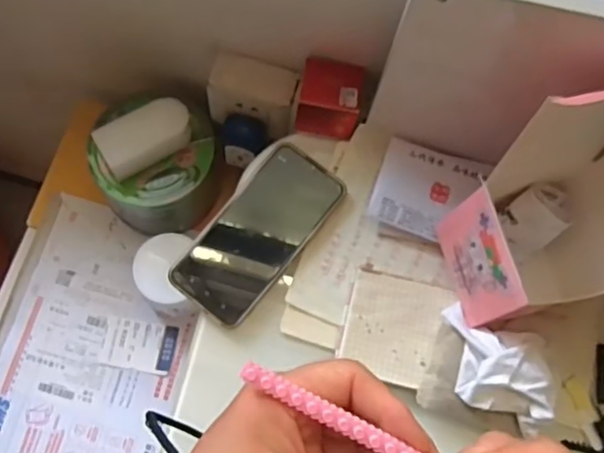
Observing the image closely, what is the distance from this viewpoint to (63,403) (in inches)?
25.34

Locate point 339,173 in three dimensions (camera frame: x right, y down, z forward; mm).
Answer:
(33, -48, 555)

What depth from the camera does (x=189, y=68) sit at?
660 mm

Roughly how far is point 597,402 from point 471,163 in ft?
0.74

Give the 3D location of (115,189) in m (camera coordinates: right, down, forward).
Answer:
(-0.200, -0.039, 0.628)

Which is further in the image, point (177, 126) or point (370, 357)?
point (177, 126)

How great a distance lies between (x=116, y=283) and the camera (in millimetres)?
690

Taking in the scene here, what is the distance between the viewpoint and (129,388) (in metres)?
0.65

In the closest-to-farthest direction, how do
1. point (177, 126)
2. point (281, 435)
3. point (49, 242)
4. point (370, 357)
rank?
point (281, 435)
point (370, 357)
point (177, 126)
point (49, 242)

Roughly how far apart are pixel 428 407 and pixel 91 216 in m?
0.44

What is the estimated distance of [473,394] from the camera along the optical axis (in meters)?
0.47

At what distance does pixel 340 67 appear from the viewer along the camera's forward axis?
553 mm

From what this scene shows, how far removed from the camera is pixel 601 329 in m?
0.53

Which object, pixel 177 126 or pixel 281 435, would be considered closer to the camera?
pixel 281 435

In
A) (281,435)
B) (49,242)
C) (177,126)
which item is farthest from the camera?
(49,242)

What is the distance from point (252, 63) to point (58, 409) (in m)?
0.42

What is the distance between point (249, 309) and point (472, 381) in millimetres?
185

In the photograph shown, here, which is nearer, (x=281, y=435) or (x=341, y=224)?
(x=281, y=435)

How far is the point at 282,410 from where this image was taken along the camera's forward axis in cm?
24.3

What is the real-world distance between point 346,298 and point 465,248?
108 mm

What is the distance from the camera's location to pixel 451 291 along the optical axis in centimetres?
52.5

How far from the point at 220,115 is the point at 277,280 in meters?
0.21

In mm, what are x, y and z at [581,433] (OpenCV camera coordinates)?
(225, 168, 504)
